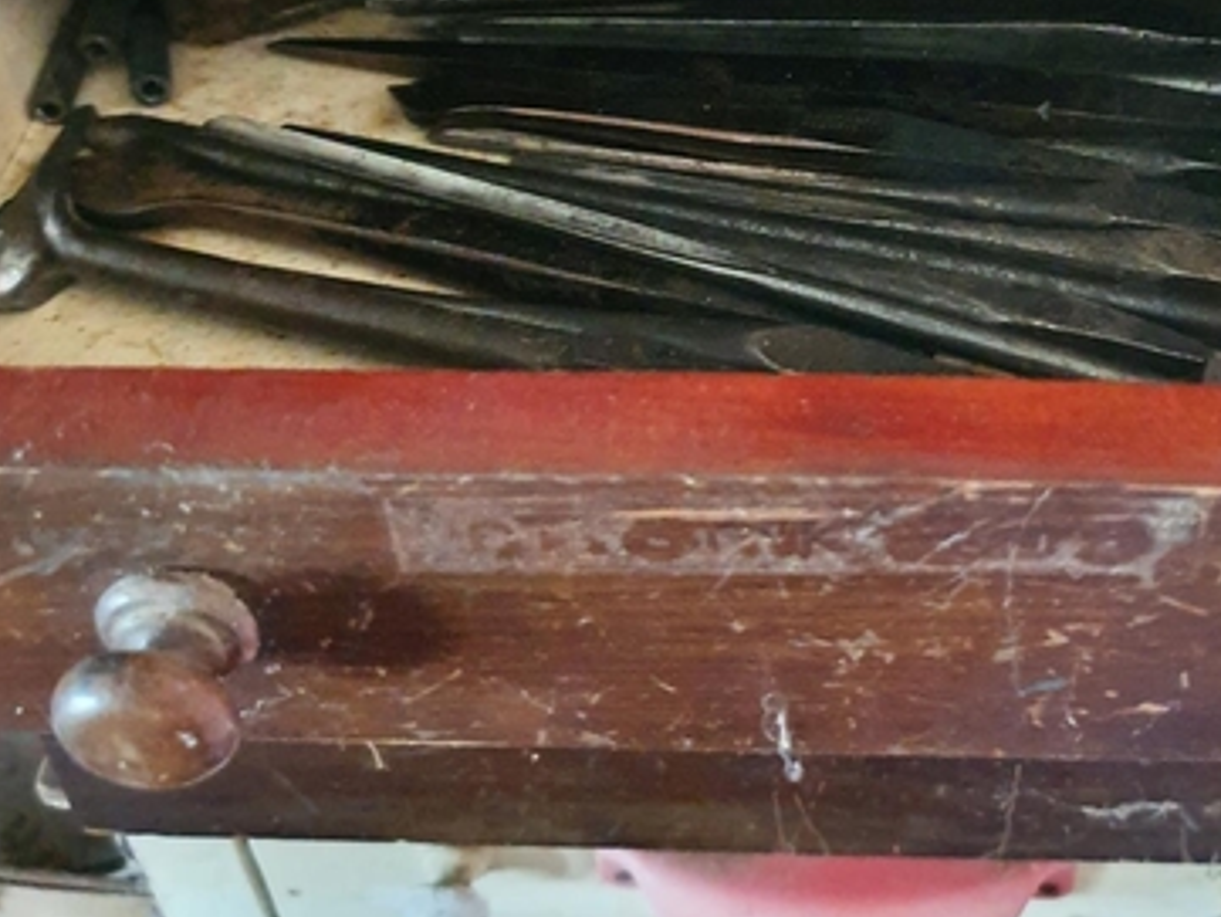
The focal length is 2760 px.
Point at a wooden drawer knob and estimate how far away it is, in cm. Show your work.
Position in the image: (157, 681)
Edges: (116, 783), (204, 576)
Size in pixels = √((204 − 116)² + (783 − 576)²) = 225 px
Actual size ≈ 4.6 cm
Depth = focal length × actual size / size in pixels = 2760 × 4.6 / 225 = 56.4 cm
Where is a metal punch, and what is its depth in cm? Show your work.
Position in the image: (711, 262)
Edges: (211, 126), (1144, 377)
Size in pixels = √((1144 − 211)² + (377 − 126)²) = 966 px
Actual size ≈ 23.7 cm
Depth = focal length × actual size / size in pixels = 2760 × 23.7 / 966 = 67.7 cm
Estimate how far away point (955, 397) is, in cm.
57.8
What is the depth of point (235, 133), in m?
0.723
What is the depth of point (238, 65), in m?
0.764
